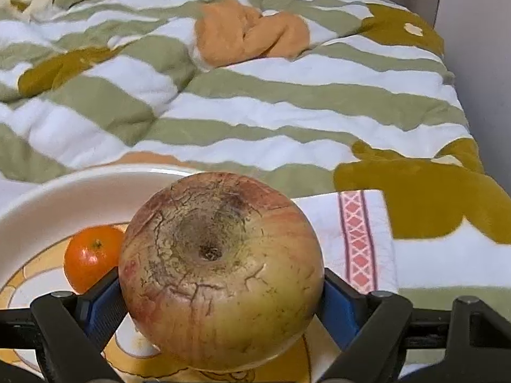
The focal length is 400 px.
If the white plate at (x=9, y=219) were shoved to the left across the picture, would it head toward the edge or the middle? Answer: the edge
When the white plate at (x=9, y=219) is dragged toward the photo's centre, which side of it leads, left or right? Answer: right
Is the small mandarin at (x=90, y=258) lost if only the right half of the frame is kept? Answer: yes
